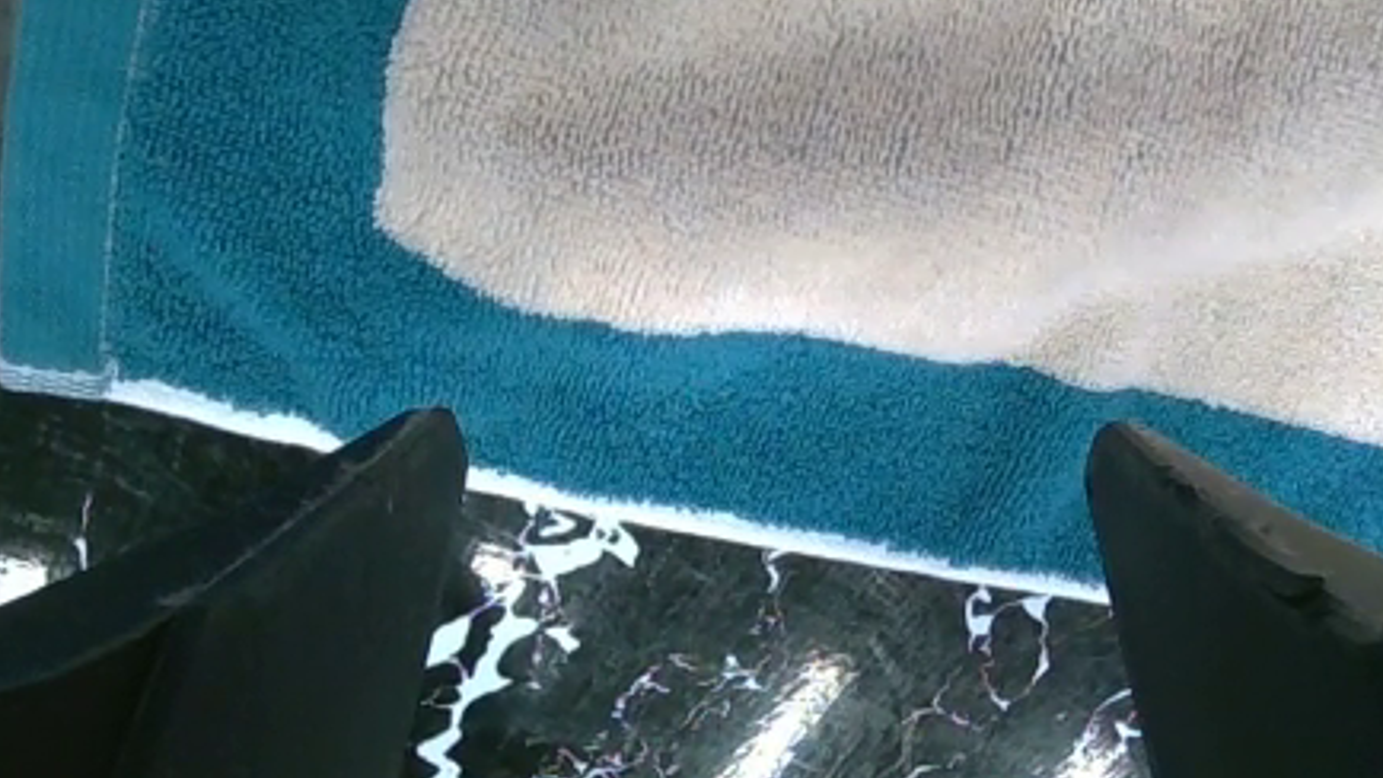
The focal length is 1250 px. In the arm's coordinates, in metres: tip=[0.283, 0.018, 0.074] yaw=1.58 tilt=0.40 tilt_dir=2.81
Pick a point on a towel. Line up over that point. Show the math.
Towel: at (798, 14)
Where the gripper would land: (726, 220)
Offset right in the picture ≈ 0.011 m
Offset up in the picture ≈ 0.035 m
Picture right, in the arm's axes = (cos(yaw), sin(yaw)) = (cos(1.58), sin(1.58)) = (-0.009, 1.000)
Picture up, in the arm's axes = (-sin(yaw), cos(yaw)) = (-1.000, -0.009)
Move = offset right · picture right + offset up · picture up = 0.011 · (-0.009, 1.000) + 0.035 · (-1.000, -0.009) = (-0.035, 0.011) m
Target = tip + move = (0.283, 0.018) + (-0.035, 0.011) = (0.248, 0.029) m
Distance to move = √((-0.035)² + 0.011²) = 0.037 m
Lined up to begin with (within 0.02 m)? 0.037 ≥ 0.02, so no
